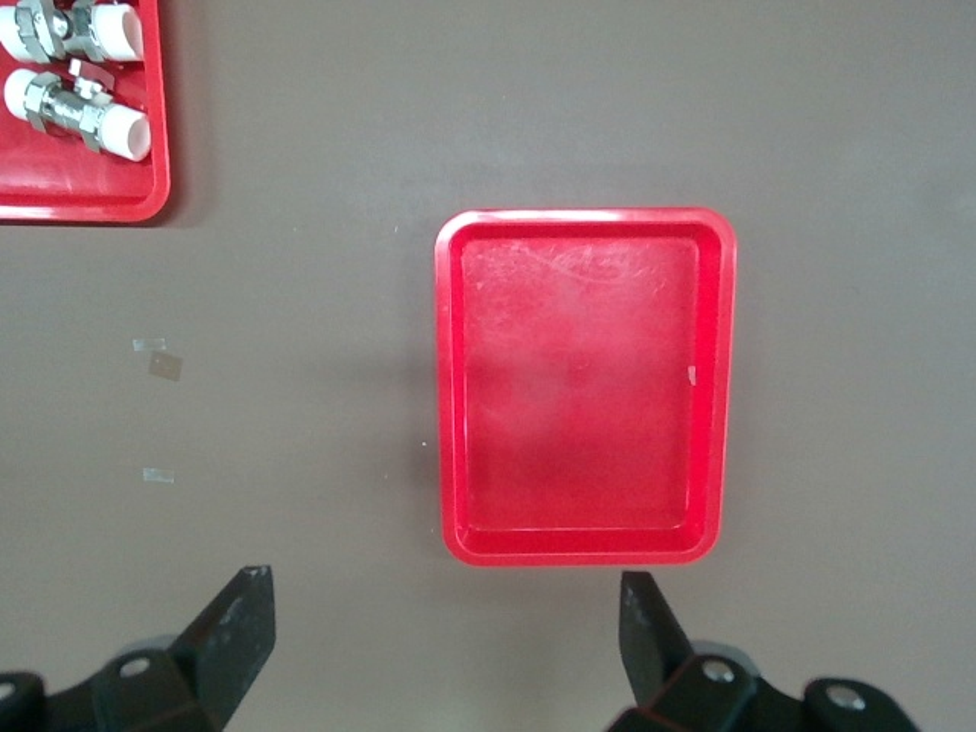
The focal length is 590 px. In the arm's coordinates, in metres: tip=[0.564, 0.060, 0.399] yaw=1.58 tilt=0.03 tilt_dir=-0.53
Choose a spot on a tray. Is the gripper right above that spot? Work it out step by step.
Tray: at (587, 383)
Going straight down, the gripper lands at: (483, 370)
Gap right in the image ≈ 0.099 m
Gap up in the image ≈ -0.015 m
Image right, in the arm's axes = (cos(yaw), sin(yaw)) = (cos(1.58), sin(1.58)) = (-0.009, 1.000)
Image up, in the arm's axes = (-sin(yaw), cos(yaw)) = (-1.000, -0.009)
Move = gap right × image right + gap up × image up = 0.099 × (-0.009, 1.000) + (-0.015) × (-1.000, -0.009) = (0.014, 0.099) m
New position = tip + move = (0.564, 0.060) + (0.014, 0.099) = (0.578, 0.159) m
Distance to move = √(0.014² + 0.099²) = 0.100 m
Lined up (within 0.02 m)? 0.100 ≥ 0.02, so no
